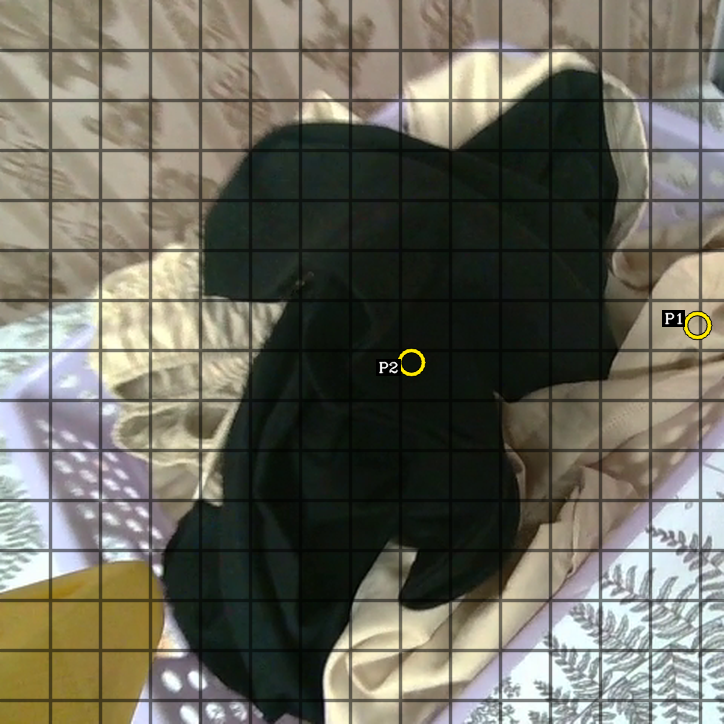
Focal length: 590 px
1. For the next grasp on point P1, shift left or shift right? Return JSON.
{"estimate": "right"}
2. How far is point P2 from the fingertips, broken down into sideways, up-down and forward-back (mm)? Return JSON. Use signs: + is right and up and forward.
{"right_mm": -10, "up_mm": 1, "forward_mm": 81}
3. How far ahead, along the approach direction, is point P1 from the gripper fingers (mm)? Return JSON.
{"estimate_mm": 140}
